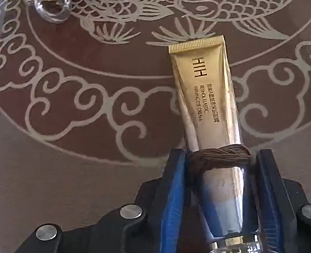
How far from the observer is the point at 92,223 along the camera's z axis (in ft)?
0.460

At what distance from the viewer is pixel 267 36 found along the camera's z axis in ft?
0.528

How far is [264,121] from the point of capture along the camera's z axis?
0.143 m

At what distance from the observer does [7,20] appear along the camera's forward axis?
20.7cm

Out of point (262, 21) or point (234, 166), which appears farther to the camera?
point (262, 21)

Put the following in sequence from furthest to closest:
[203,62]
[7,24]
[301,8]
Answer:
1. [7,24]
2. [301,8]
3. [203,62]

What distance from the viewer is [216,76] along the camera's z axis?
137 mm

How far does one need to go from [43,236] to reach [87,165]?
73 millimetres

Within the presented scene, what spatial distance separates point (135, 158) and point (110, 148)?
0.049 ft

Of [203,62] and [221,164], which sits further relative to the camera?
[203,62]

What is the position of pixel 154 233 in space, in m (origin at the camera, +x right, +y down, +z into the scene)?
(-0.001, 0.032, 0.081)

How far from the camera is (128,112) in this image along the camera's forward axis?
158 mm

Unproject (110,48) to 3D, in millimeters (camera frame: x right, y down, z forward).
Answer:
(-30, -49, 176)

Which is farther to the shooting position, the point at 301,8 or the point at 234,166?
the point at 301,8

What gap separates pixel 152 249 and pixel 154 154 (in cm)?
7.5

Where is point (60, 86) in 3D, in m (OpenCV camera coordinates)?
(-0.061, -0.023, 0.172)

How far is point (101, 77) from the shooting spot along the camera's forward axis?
0.169 m

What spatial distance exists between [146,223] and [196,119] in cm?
6.1

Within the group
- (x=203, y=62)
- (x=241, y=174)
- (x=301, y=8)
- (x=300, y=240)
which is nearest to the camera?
(x=300, y=240)

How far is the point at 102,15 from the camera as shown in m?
0.188

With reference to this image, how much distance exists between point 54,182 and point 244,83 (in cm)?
12.1

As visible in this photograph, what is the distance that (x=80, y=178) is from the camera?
150 mm

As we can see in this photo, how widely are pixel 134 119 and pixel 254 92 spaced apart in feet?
0.224
